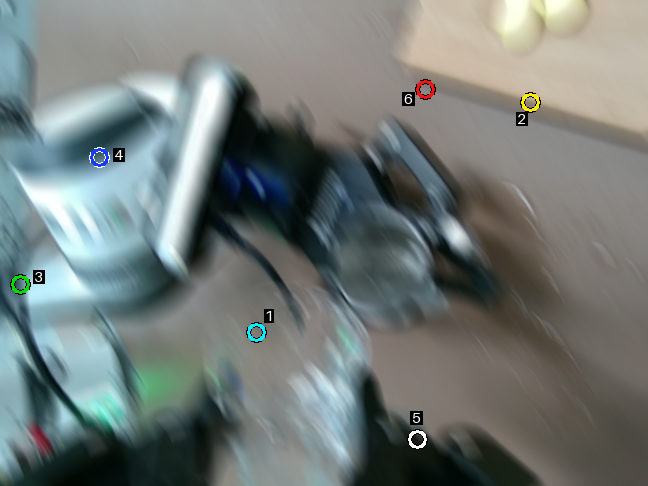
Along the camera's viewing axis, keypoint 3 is 313mm out.
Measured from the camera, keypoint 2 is 261mm away.
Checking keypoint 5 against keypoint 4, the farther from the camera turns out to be keypoint 4.
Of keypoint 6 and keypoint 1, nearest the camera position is keypoint 1.
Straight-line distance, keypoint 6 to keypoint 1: 251mm.
